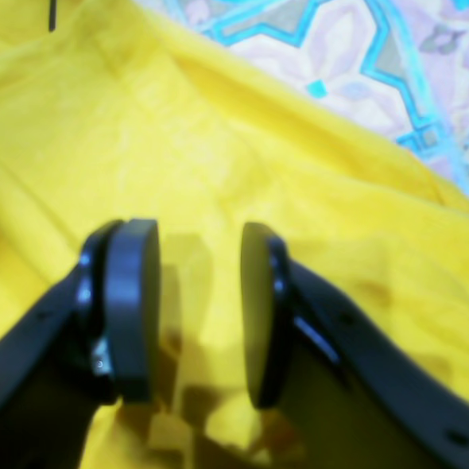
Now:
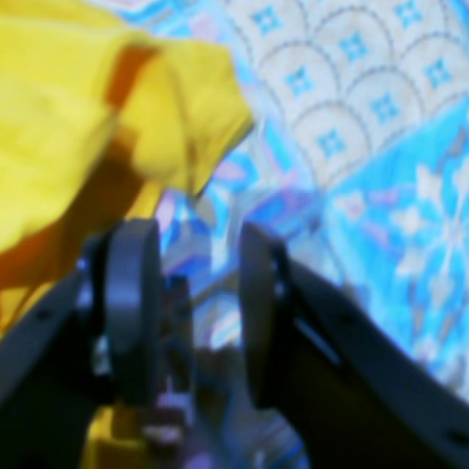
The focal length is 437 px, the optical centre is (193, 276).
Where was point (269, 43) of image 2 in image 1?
out of view
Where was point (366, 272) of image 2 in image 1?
out of view
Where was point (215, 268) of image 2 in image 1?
hidden
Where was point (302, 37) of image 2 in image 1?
out of view
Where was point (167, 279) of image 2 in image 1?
hidden
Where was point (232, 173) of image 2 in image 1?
hidden
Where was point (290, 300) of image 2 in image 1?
on the gripper
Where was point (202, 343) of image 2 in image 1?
out of view
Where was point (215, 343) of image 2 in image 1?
out of view
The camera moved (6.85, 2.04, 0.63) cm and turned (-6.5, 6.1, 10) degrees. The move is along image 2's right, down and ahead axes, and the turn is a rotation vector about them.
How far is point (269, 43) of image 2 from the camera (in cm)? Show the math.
Same point in image 1: out of view, so can't triangulate
Depth by eye: about 17.9 cm
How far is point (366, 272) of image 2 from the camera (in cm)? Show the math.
Same point in image 1: out of view, so can't triangulate
Depth by eye: about 18.8 cm
